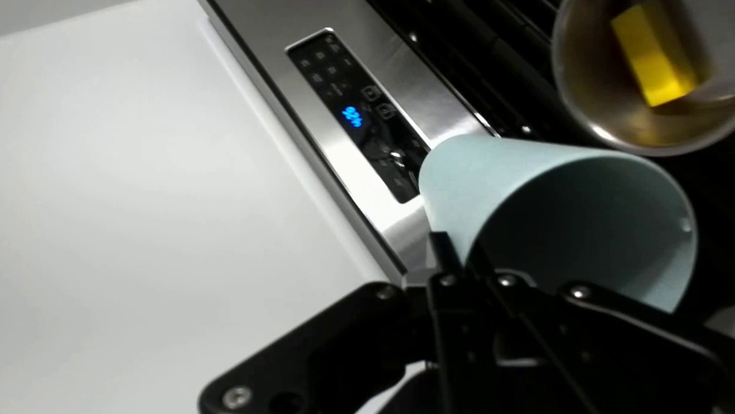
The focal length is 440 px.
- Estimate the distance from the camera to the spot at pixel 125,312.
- 54.5 cm
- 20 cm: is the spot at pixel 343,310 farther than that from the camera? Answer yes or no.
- no
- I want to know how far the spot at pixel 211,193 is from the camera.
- 63.8 cm
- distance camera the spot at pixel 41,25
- 77.2 cm
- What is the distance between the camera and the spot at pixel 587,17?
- 35.6 cm
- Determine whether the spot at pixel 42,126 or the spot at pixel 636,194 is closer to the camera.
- the spot at pixel 636,194
